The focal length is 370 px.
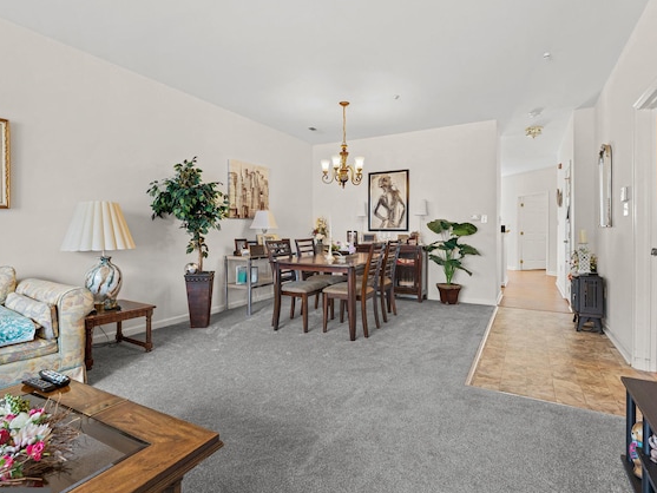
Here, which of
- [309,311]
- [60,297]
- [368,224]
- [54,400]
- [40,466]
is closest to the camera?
[40,466]

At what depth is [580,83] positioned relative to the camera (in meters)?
3.78

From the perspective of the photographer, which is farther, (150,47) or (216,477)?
(150,47)

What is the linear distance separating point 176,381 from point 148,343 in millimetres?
819

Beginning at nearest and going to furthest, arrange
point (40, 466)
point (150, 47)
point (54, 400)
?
1. point (40, 466)
2. point (54, 400)
3. point (150, 47)

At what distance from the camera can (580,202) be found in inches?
185

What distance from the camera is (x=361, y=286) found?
3798 mm

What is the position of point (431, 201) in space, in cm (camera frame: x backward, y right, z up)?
(-571, 161, 72)

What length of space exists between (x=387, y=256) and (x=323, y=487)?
2.88m

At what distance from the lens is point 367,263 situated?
3597 millimetres

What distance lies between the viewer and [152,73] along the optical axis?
3.75 m

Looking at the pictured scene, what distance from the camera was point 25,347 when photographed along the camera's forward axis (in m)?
2.32

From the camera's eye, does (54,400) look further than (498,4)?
No

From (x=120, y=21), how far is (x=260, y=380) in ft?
9.54

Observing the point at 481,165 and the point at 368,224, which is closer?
the point at 481,165

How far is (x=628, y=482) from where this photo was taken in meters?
1.53

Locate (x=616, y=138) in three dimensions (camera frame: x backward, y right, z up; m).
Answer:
(-3.33, 2.68, 1.01)

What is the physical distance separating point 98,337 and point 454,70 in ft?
14.0

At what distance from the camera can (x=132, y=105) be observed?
3.74 metres

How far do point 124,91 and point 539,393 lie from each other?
442cm

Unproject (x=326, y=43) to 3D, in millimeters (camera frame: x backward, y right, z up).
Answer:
(-3057, -17, 1725)

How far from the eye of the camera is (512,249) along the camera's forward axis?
9.75 m

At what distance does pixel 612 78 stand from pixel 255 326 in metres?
4.41
